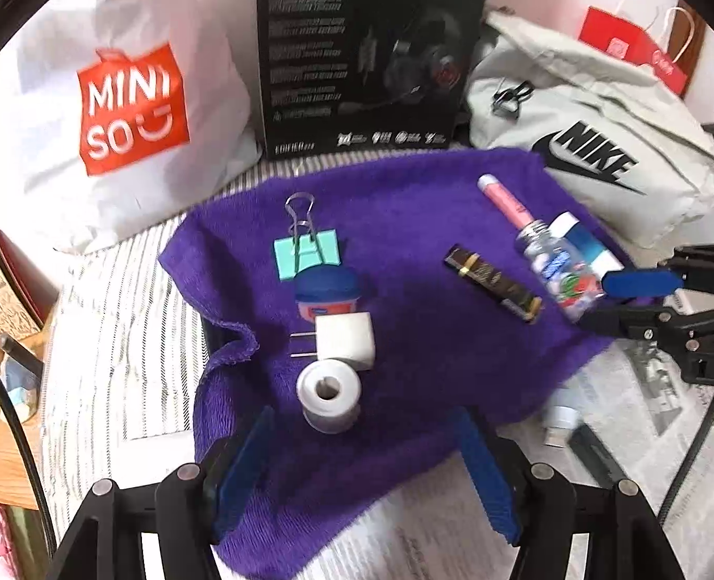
How far is the spot at [427, 317] from me, looking through this camera? Answer: About 0.202 metres
How far is the spot at [206, 167] beyond the spot at [433, 564] as seen from the camera? Answer: About 0.125 metres
Distance of the spot at [155, 166] from the lens? Answer: About 0.196 metres
Estimate the real-world distance between the spot at [433, 564] and the spot at [217, 283]. Answer: About 0.198 metres
Which is nearer to us in this shot, the spot at [168, 440] or the spot at [130, 231]? Answer: The spot at [168, 440]
What's the distance to the spot at [217, 283] from the camera position? Answer: About 0.177 metres
